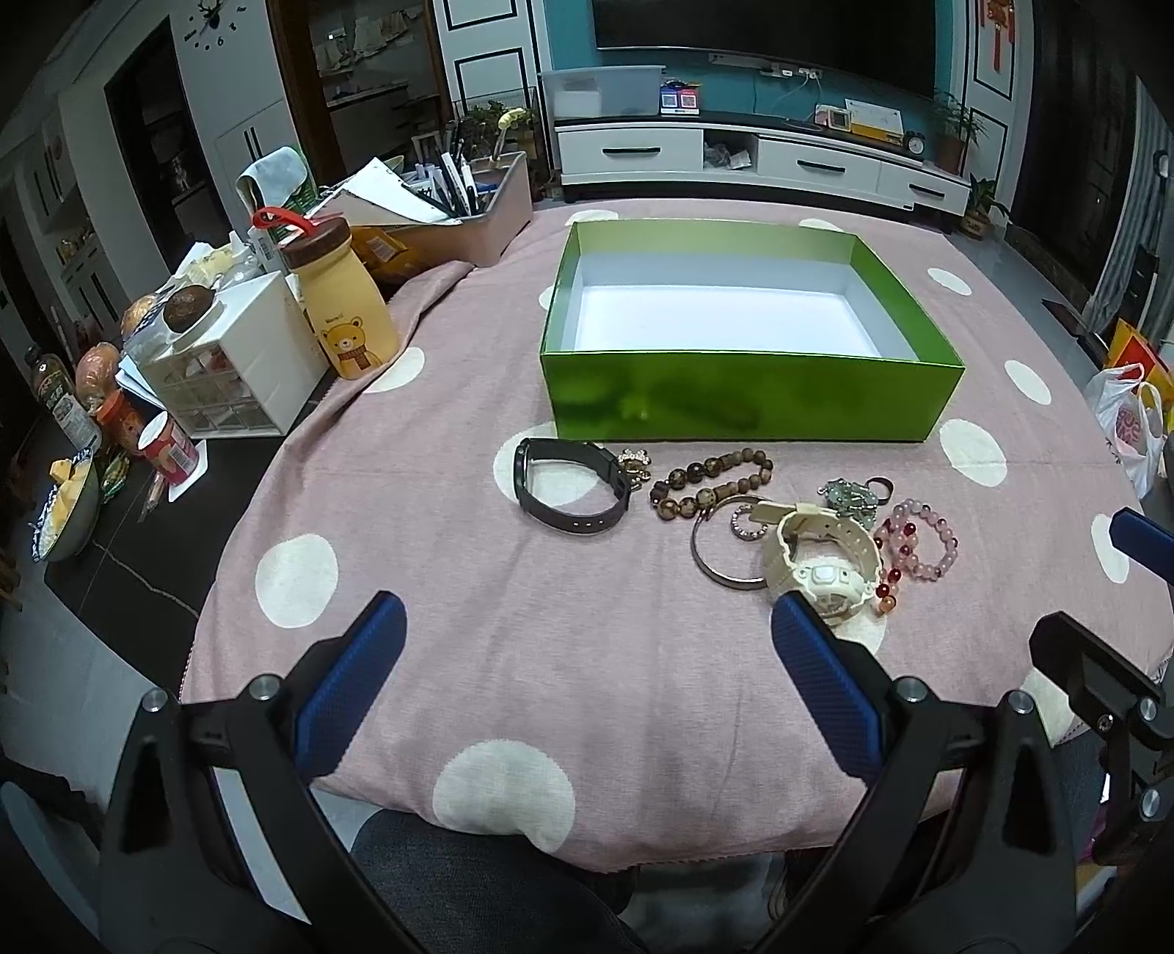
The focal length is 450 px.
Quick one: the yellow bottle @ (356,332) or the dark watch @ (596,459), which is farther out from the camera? The yellow bottle
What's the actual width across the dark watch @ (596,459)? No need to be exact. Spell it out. Seven centimetres
